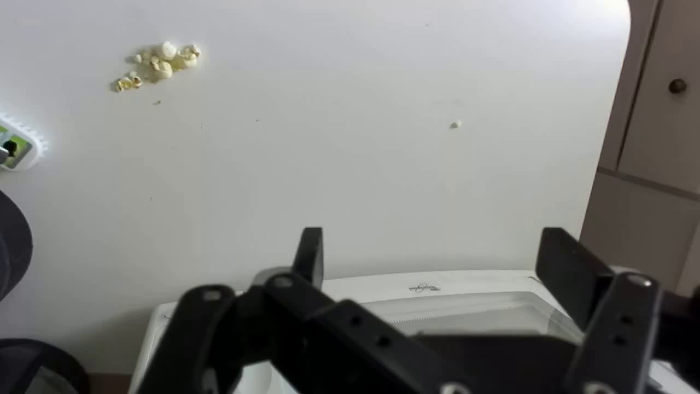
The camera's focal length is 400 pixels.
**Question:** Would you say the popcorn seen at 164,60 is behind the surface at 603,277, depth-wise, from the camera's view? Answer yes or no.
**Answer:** yes

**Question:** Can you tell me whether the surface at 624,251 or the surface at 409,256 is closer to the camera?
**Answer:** The surface at 409,256, I think.

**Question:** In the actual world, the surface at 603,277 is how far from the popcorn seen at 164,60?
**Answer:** It's about 0.405 meters.

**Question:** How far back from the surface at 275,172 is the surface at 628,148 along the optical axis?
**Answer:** Something like 0.415 meters.

